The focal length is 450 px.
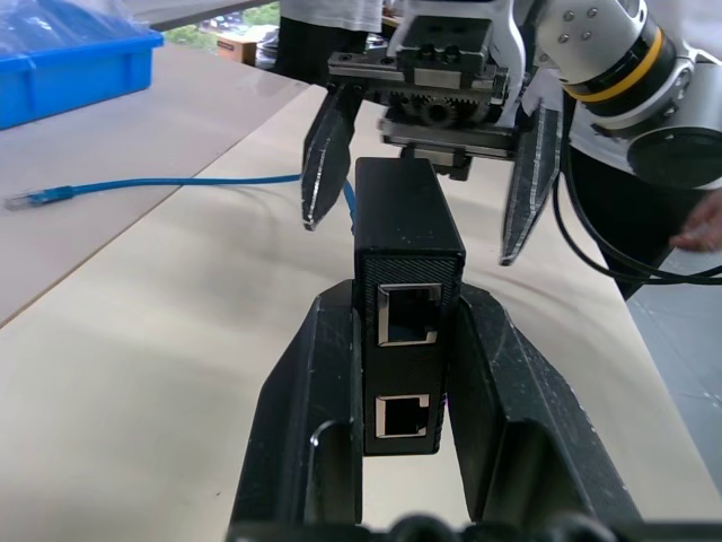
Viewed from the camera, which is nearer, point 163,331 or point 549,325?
point 163,331

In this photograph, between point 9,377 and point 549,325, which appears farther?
point 549,325

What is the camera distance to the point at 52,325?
239 millimetres

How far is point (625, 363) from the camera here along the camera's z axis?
331 millimetres

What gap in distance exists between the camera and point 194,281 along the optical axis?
0.291 metres

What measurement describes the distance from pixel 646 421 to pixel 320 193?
27.4 centimetres

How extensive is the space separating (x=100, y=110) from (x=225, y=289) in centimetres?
32.6

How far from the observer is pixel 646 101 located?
10.00 inches

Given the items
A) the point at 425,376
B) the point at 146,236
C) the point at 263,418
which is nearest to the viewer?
the point at 263,418

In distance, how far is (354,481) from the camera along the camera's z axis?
0.064 m

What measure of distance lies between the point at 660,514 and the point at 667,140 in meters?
0.212

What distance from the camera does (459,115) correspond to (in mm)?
174

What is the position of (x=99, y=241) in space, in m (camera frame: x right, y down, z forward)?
(-0.179, -0.022, 0.302)

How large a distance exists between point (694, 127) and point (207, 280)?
12.23 inches

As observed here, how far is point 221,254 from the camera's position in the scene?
1.041 feet

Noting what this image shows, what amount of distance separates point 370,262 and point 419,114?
0.381 feet

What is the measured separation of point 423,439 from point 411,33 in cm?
14.3

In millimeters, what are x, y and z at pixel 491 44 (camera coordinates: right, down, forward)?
(49, -86, 166)

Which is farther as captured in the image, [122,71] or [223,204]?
[122,71]

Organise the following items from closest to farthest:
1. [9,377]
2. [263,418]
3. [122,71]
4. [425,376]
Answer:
[263,418], [425,376], [9,377], [122,71]

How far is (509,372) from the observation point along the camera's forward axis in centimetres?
6.5

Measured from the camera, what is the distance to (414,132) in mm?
179

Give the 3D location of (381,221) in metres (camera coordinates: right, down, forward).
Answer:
(0.004, -0.010, 0.085)
